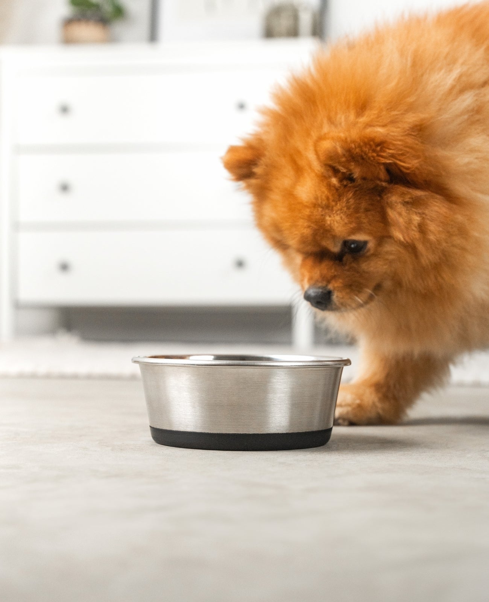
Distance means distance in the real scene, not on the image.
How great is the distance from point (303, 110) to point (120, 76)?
8.39ft

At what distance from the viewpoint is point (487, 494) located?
79cm

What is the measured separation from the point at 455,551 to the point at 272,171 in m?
0.77

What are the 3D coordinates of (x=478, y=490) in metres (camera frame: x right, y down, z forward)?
(0.26, 0.21, 0.81)

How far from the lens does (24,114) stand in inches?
141

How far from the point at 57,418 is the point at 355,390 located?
0.58m

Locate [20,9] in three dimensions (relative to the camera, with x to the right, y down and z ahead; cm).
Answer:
(-132, -172, 426)

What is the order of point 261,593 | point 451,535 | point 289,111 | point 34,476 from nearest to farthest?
point 261,593 < point 451,535 < point 34,476 < point 289,111

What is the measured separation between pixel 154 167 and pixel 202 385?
2.67 metres

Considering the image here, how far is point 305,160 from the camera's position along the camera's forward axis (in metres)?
1.15

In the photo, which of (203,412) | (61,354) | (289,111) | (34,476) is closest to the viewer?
(34,476)

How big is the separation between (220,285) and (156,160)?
2.26 feet

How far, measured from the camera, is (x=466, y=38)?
1.16 m

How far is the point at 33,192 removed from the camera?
3.57m

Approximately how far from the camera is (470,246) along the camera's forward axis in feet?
3.70

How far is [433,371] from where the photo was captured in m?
1.45

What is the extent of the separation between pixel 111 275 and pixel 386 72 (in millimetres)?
2573

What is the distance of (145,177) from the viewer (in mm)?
3533

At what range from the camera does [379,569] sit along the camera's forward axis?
1.85 feet

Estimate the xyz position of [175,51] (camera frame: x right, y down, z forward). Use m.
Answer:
(-0.33, -1.20, 3.48)

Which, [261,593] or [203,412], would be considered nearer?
[261,593]

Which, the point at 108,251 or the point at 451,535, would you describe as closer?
the point at 451,535
